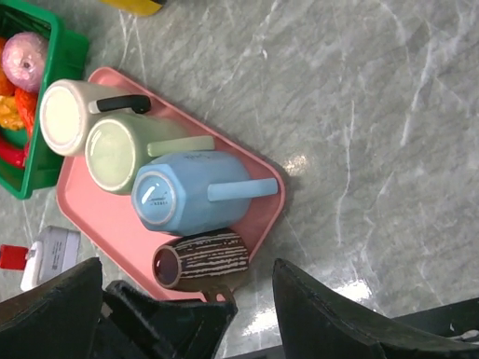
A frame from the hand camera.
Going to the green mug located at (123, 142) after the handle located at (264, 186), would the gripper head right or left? left
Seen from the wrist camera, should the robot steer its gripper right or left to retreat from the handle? left
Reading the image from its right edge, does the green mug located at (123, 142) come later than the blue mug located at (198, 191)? yes
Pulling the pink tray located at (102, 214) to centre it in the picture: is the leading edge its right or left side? right
